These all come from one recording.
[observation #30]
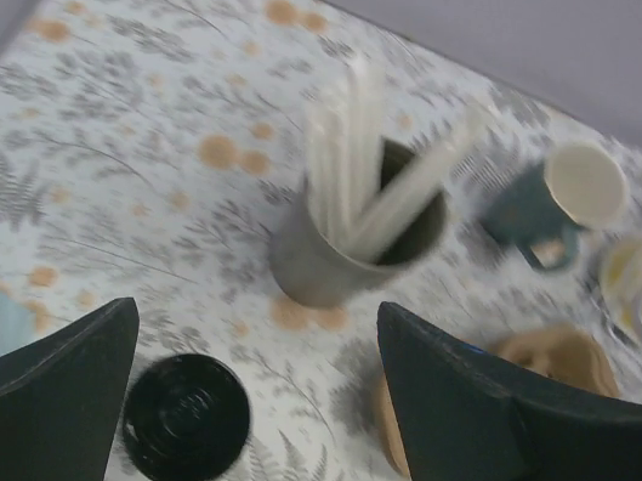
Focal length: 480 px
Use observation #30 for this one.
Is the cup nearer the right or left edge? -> right
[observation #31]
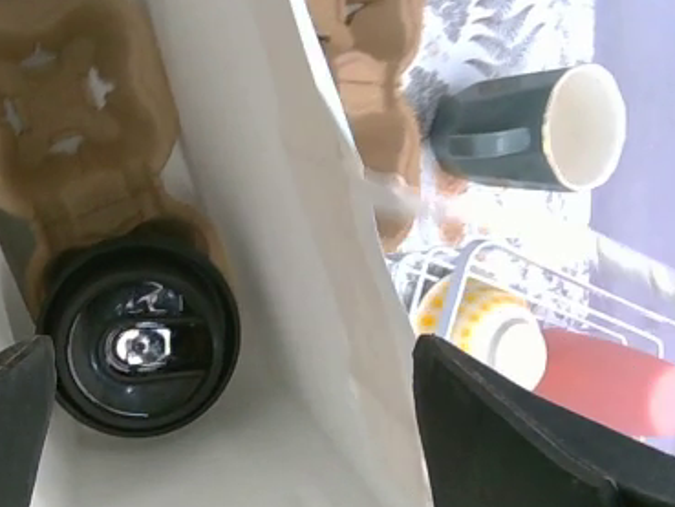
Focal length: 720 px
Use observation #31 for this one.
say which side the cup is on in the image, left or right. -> right
